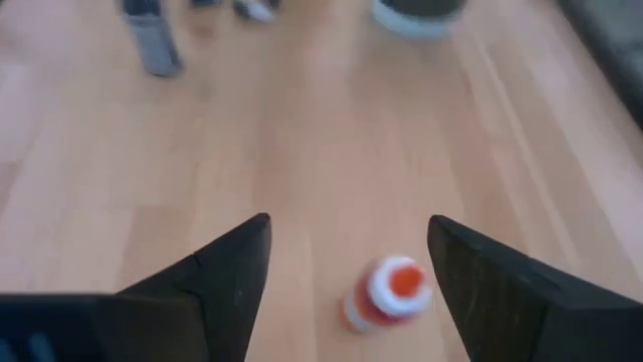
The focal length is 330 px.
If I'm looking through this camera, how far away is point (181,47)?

34.9 cm

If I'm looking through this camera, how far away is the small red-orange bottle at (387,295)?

16.3 cm

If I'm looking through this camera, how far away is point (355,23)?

40.5 cm

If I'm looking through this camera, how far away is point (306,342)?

22.3 cm

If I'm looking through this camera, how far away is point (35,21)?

34.2 cm

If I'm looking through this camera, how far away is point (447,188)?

30.2 cm

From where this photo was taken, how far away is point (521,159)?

33.0 cm

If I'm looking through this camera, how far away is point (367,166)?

30.3 cm

